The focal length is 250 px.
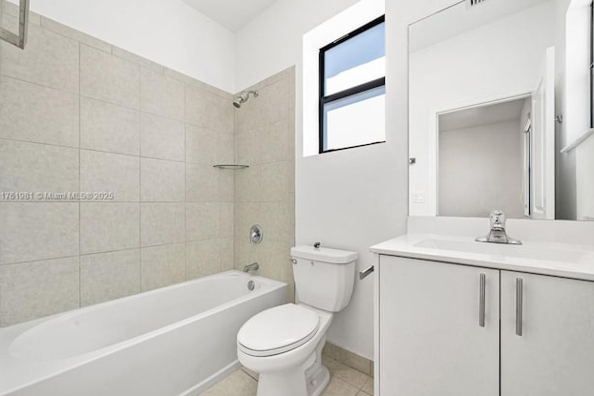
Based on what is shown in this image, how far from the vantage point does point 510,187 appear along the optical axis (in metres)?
1.15

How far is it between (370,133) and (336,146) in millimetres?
281

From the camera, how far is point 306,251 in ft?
5.22

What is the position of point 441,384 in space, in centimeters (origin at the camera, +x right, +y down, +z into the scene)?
(47, 61, 83)

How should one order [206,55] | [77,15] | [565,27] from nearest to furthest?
[565,27] < [77,15] < [206,55]

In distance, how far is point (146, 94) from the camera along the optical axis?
1777 millimetres

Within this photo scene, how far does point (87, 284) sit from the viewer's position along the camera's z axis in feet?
4.94

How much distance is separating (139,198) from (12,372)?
3.41 feet

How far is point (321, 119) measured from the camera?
2.01 metres

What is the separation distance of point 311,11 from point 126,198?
1857mm

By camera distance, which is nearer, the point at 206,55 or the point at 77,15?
the point at 77,15

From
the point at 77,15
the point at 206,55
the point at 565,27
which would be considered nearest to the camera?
the point at 565,27

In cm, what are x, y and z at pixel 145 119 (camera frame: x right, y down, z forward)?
(-108, -56, 177)

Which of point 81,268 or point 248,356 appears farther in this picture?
point 81,268

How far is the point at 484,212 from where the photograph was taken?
3.92 ft

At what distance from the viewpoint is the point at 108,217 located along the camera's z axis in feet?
5.24

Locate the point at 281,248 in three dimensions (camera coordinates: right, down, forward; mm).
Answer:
(-127, 403, 2004)

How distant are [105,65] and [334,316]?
2223 millimetres

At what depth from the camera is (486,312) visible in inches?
29.6

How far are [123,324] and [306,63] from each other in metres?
2.18

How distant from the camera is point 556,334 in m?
0.66

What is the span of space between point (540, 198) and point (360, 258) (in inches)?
35.1

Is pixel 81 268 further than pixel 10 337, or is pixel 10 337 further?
pixel 81 268
